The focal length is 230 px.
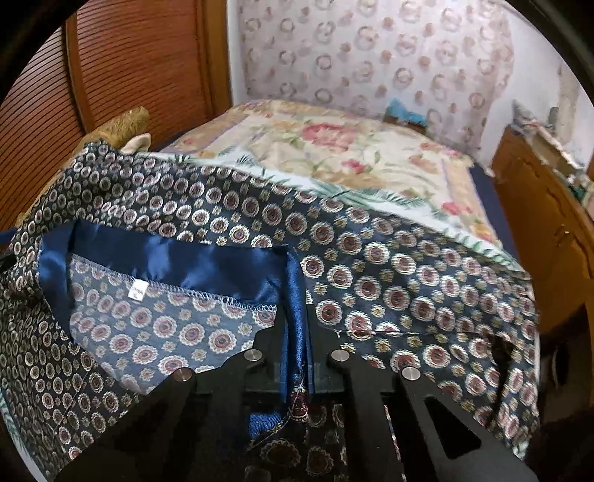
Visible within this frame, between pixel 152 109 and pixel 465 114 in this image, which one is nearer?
pixel 152 109

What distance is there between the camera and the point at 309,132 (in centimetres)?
92.2

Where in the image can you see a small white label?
(136, 289)

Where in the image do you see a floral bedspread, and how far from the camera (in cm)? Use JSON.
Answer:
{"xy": [334, 148], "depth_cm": 83.1}

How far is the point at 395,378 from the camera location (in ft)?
0.223

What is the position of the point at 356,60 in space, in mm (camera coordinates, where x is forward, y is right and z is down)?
(1240, 464, -1467)

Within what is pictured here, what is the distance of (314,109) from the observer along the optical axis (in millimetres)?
1128

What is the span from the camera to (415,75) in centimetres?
114.4

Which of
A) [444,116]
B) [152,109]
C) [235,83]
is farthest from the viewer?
[235,83]

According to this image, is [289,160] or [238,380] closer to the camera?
[238,380]

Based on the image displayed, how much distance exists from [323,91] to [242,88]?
30.97 inches

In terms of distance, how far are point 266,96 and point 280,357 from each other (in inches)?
87.29

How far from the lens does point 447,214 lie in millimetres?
602

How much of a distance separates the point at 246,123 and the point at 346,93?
1.058 meters

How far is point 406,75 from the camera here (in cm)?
118.0

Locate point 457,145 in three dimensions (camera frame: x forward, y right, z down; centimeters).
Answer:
(135.9, 129.9, -87.6)

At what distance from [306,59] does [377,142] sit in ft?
3.904

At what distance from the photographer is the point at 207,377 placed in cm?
6.6

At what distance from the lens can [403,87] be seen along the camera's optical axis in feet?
4.155
